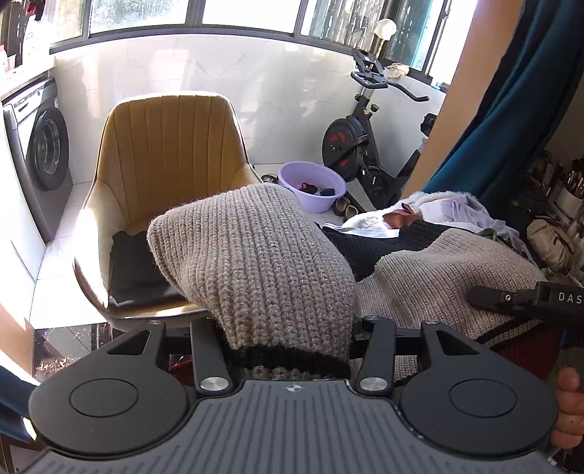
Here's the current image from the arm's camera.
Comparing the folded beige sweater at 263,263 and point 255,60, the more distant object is point 255,60.
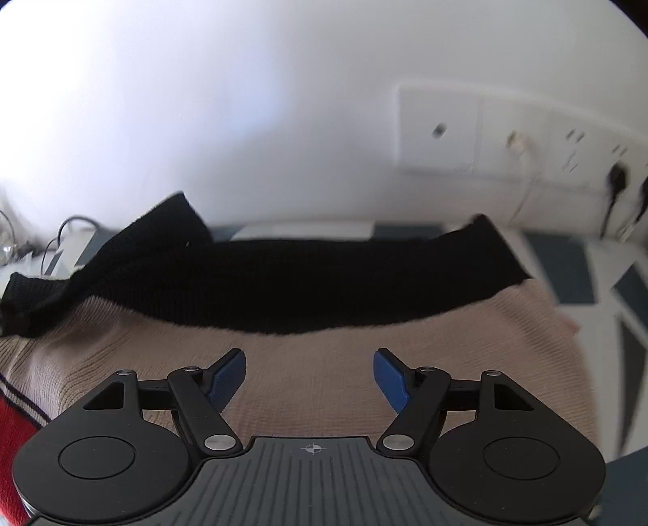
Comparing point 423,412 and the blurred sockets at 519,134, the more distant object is the blurred sockets at 519,134.
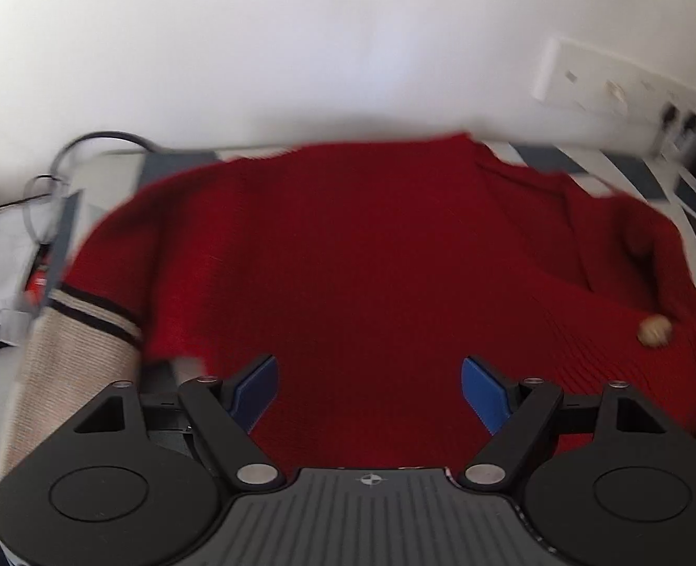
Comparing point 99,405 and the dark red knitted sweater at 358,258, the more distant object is the dark red knitted sweater at 358,258.
